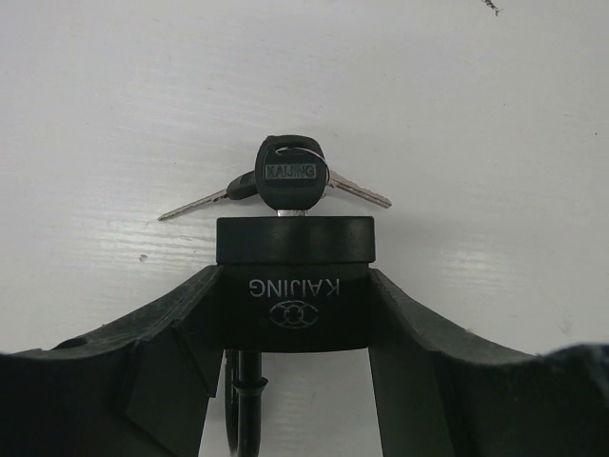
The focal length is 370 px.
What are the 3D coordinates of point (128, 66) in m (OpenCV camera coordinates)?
(-0.086, -0.079, 0.176)

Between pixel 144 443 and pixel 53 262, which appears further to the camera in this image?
pixel 53 262

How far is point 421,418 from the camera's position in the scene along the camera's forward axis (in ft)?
0.230

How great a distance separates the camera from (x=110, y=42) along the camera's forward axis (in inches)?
6.92

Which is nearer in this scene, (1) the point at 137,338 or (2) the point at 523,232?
(1) the point at 137,338

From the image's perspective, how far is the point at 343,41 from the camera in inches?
7.53

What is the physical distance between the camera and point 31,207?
16.7cm

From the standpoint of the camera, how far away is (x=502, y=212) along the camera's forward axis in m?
0.198

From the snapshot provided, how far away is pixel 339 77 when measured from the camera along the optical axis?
7.48 inches

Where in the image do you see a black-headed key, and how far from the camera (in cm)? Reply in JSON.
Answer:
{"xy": [290, 174], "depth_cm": 13.3}

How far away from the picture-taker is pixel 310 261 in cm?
12.8

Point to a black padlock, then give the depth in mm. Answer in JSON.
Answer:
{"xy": [295, 240], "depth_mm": 128}

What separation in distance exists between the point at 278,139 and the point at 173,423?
0.094 m

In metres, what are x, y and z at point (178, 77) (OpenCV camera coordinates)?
(-0.063, -0.075, 0.179)

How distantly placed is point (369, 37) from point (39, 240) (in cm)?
18.8

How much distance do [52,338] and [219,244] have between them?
0.101 metres

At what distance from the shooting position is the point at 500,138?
200mm

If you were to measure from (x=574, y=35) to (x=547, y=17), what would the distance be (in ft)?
0.062

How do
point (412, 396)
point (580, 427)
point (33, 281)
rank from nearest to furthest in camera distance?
point (580, 427) < point (412, 396) < point (33, 281)
